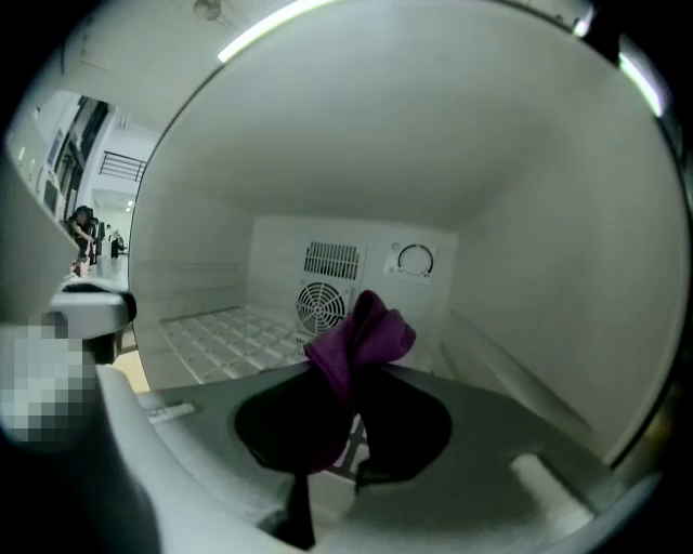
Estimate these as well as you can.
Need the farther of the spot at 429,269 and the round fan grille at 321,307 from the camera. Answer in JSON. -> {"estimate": "round fan grille at 321,307"}
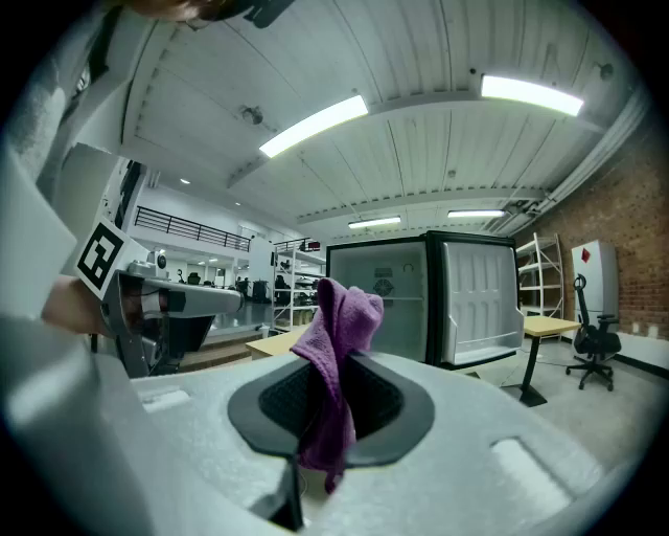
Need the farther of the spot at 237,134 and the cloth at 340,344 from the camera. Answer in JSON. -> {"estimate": "spot at 237,134"}
